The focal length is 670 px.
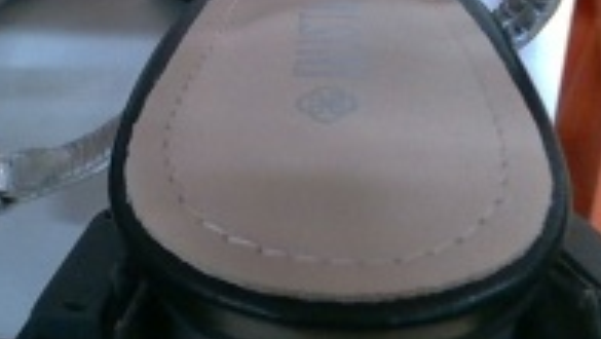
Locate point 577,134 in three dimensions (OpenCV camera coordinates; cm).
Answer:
(5.8, -0.7, 14.3)

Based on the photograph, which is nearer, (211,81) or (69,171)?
(211,81)

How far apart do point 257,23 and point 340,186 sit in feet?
0.11

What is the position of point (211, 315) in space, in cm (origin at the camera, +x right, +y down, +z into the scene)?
(-0.9, 1.5, 6.8)

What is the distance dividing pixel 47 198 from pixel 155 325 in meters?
0.09

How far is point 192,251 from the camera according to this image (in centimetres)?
7.0

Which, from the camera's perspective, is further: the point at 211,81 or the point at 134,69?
the point at 134,69

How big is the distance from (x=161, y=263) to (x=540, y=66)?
0.470 ft

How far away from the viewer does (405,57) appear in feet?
0.30

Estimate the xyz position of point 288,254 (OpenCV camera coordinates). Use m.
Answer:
(-0.001, 0.009, 0.070)

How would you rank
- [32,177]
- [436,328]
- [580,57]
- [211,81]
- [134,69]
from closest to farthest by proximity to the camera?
1. [436,328]
2. [211,81]
3. [32,177]
4. [580,57]
5. [134,69]

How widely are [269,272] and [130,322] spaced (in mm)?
16

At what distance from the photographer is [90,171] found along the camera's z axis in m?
0.13

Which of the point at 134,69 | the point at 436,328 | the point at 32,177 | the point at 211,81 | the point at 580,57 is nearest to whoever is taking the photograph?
the point at 436,328

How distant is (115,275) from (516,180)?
0.05 m

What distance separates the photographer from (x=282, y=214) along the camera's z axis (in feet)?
0.24

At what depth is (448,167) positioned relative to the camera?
79 mm

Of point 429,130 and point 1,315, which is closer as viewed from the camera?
point 429,130

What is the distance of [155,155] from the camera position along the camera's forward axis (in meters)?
0.08

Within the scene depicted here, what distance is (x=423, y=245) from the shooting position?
0.233ft

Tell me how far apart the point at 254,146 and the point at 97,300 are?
0.084 ft

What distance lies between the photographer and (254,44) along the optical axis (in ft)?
0.31

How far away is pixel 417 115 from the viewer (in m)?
0.09
